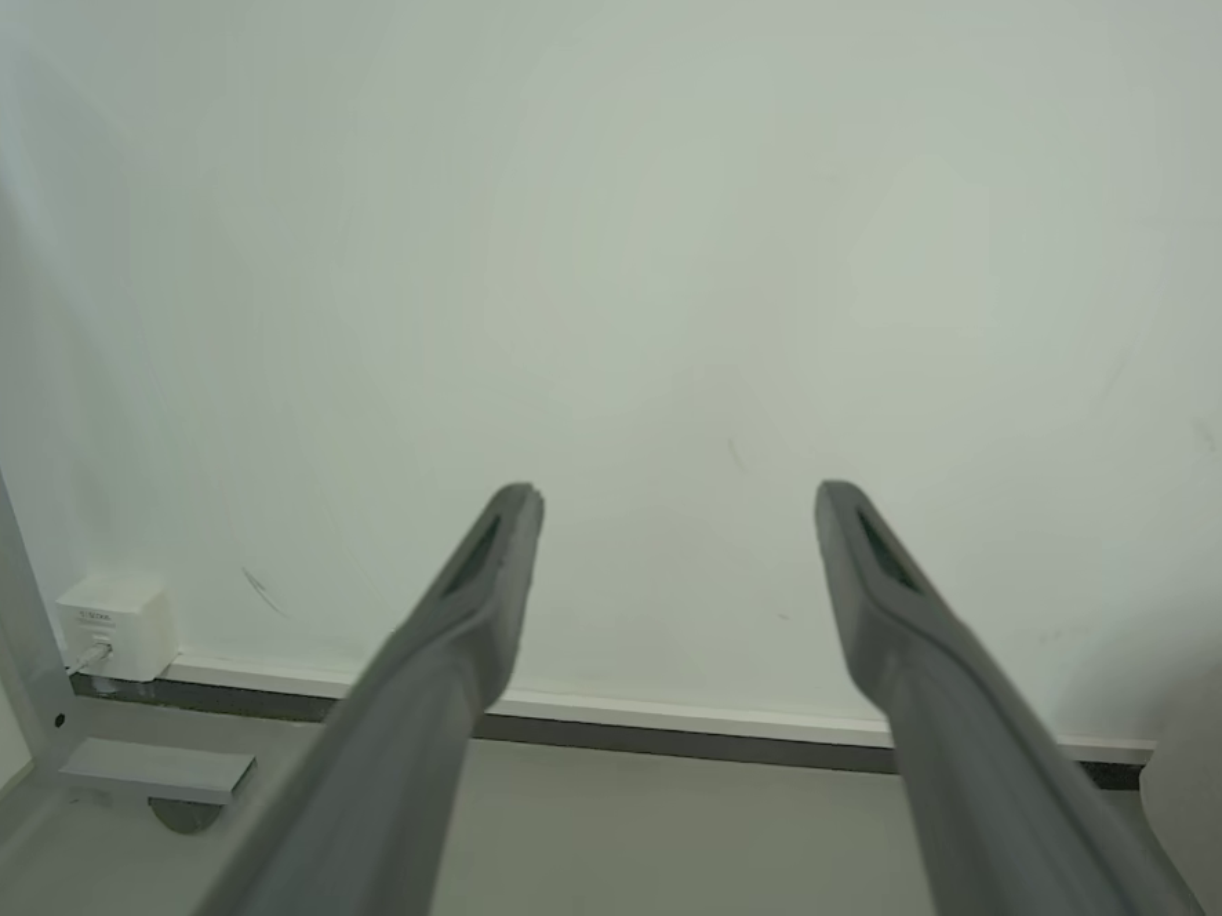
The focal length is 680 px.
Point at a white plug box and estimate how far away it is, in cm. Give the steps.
Location: (112, 607)
Opposite edges: (107, 576), (127, 679)
Apparent size = sqrt((127 - 107)**2 + (679 - 576)**2) = 105 px
Physical size ~ 10.9 cm
Depth = focal length * physical size / apparent size = 680 * 10.9 / 105 = 70.6 cm
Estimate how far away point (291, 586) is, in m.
0.69
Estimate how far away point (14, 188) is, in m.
0.55
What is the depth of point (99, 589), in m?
0.67
